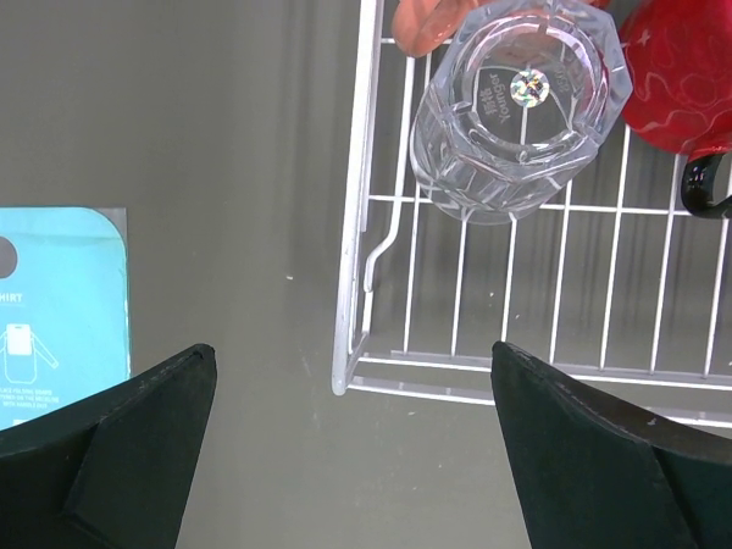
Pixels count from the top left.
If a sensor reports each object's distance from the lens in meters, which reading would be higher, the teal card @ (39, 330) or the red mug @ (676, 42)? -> the teal card
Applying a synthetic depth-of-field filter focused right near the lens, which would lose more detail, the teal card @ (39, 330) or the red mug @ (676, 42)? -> the teal card
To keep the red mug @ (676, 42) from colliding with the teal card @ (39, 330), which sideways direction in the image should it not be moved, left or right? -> left
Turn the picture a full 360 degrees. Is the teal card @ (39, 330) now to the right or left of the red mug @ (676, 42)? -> left
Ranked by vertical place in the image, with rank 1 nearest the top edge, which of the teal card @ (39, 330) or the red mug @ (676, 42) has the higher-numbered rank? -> the teal card
